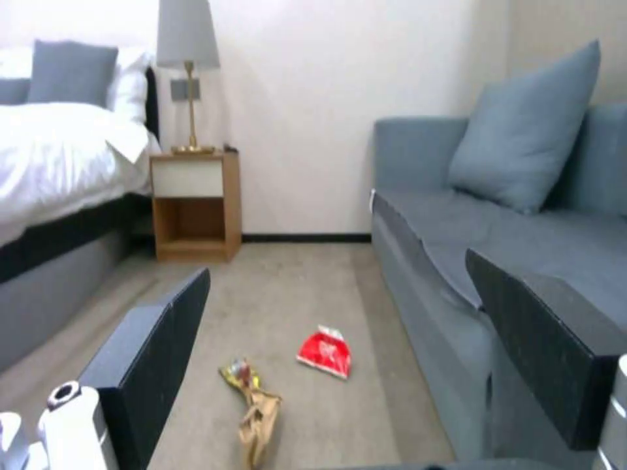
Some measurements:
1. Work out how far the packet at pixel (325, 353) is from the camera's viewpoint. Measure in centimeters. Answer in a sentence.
The camera is 95.1 cm from the packet at pixel (325, 353).
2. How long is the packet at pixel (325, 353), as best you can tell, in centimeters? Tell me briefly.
Maybe 15.3 cm.
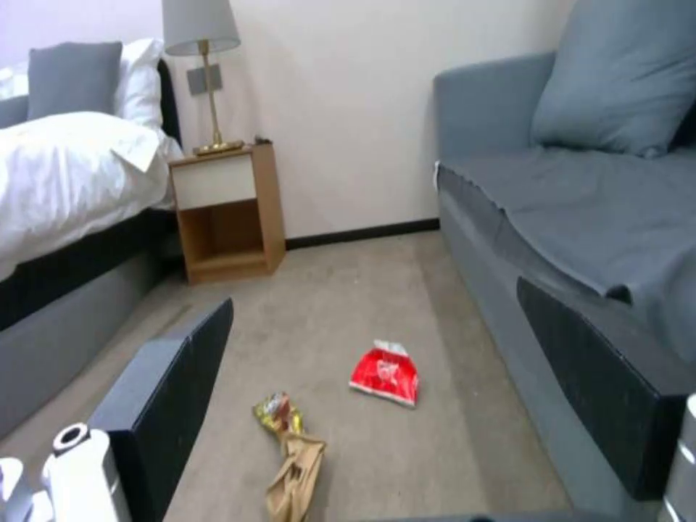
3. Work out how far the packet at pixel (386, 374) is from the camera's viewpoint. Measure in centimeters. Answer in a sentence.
The camera is 81.5 cm from the packet at pixel (386, 374).
